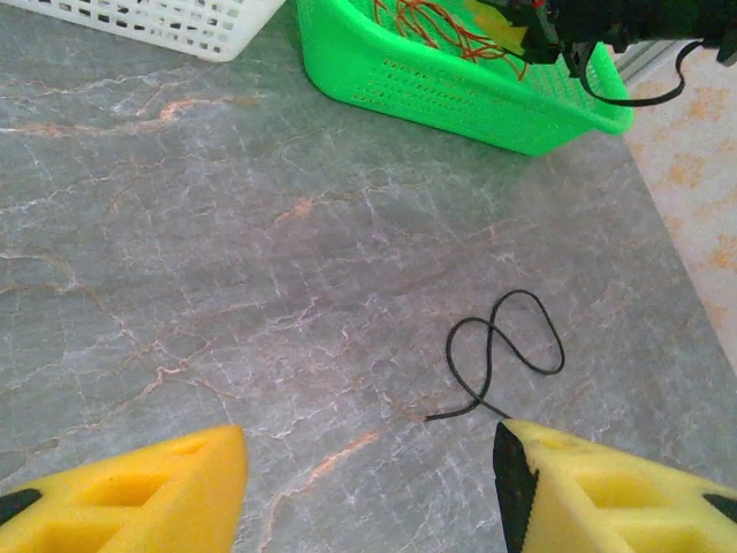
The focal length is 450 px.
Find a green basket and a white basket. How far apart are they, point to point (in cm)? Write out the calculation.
Green basket: pixel (372, 68), depth ≈ 35.0 cm
White basket: pixel (209, 29), depth ≈ 30.9 cm
Difference in the image plane ≈ 11.4 cm
Depth difference = 35.0 - 30.9 = 4.1 cm
Distance = √(difference in the image plane² + depth difference²) = √(11.4² + 4.1²) = 12.1 cm
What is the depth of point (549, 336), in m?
0.414
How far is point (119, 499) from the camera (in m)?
0.074
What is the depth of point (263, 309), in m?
0.289
